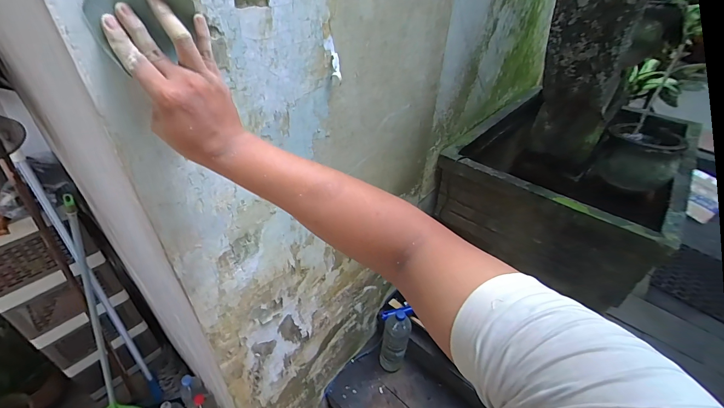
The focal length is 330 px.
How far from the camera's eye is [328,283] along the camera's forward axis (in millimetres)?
875

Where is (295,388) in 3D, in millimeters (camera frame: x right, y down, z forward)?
(-196, 544, 988)

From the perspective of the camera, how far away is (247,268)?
0.621 m

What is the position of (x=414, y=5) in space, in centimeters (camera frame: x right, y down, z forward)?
(10.2, -38.1, 64.4)

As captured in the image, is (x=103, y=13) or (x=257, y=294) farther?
(x=257, y=294)

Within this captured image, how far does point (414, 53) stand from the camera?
71.8 cm

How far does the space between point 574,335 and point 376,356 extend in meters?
1.155

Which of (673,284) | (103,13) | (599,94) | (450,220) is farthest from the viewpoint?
(673,284)

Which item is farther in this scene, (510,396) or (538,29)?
(538,29)

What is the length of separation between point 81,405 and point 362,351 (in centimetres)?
119.3

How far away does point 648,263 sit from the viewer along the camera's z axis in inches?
33.56

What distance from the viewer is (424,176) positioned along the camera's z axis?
1.065 meters

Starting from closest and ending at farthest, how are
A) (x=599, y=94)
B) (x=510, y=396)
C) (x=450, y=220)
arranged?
(x=510, y=396)
(x=599, y=94)
(x=450, y=220)

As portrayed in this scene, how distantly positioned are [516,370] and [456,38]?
787 millimetres

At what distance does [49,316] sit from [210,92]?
1309 millimetres

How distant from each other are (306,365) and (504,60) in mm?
1136

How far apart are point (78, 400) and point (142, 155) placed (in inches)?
62.75

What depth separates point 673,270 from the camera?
141.2 cm

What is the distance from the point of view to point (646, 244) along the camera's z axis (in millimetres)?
829

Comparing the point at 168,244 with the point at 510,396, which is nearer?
the point at 510,396

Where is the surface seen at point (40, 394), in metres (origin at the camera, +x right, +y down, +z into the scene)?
(-1.235, 0.732, 1.287)

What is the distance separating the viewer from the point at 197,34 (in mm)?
357

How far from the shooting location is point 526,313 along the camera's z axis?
268 mm
